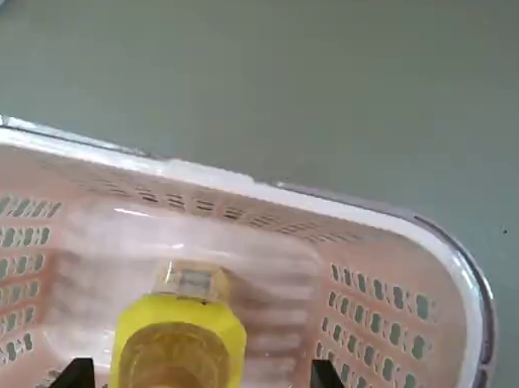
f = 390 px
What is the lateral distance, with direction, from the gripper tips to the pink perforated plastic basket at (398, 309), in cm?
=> right by 11 cm
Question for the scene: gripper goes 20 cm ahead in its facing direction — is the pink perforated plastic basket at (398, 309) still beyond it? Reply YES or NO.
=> NO
